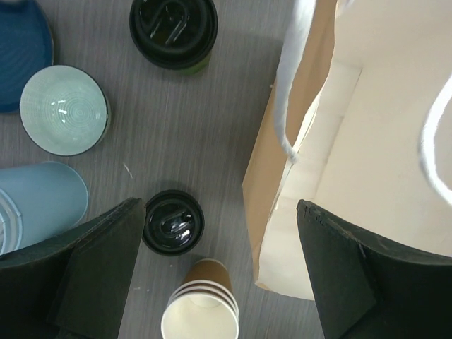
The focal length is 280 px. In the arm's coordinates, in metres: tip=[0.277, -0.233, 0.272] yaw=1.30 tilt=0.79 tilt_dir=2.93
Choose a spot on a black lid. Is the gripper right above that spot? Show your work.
Black lid: pixel (174, 217)
Where the gripper would land: (231, 167)
Error right in the image ≈ -0.075 m
Error up in the image ≈ -0.064 m
Image right, in the arm's axes = (cos(yaw), sin(yaw)) = (cos(1.30), sin(1.30)) = (0.267, 0.964)
Image up, in the arm's axes = (-sin(yaw), cos(yaw)) = (-0.964, 0.267)
Move = error right * image right + error up * image up = -0.075 * (0.267, 0.964) + (-0.064) * (-0.964, 0.267) = (0.042, -0.089) m
Target = tip + move = (0.277, -0.233) + (0.042, -0.089) = (0.319, -0.322) m
Distance to move = sqrt(0.042^2 + (-0.089)^2) = 0.098 m
Lined up (within 0.02 m)? 0.098 >= 0.02, so no
